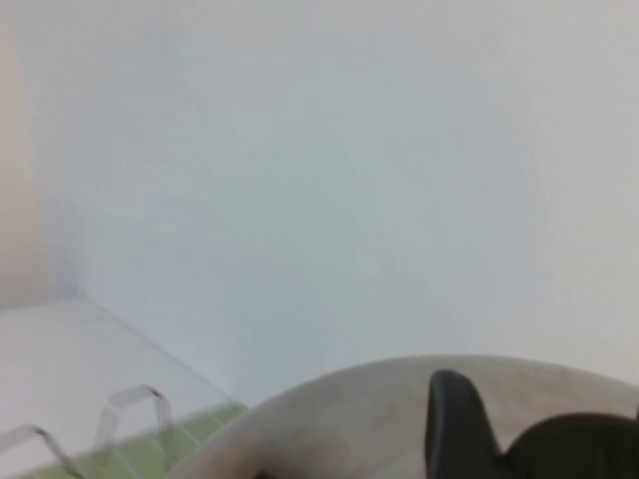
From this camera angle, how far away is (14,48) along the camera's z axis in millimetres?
1110

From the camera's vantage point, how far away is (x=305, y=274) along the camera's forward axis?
0.62m

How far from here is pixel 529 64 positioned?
15.44 inches

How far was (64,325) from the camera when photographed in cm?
103.1

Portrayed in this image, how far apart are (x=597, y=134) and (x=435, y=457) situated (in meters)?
0.34

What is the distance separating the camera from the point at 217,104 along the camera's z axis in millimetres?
669

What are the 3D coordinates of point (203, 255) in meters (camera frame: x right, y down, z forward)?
(-0.145, 0.004, 0.767)

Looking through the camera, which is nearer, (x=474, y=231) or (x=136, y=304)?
(x=474, y=231)

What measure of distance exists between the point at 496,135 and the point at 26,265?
1.07 meters

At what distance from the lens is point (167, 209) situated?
32.00 inches

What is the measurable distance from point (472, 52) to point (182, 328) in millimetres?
581

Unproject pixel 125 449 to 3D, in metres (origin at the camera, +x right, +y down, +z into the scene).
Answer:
(-0.213, 0.218, 0.675)

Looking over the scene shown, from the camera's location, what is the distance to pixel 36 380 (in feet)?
2.74

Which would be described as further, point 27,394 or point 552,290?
point 27,394

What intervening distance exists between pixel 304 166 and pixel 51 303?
30.20 inches

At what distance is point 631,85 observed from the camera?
34.9 centimetres

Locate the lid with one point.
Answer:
(349, 425)

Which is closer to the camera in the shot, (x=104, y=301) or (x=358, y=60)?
(x=358, y=60)
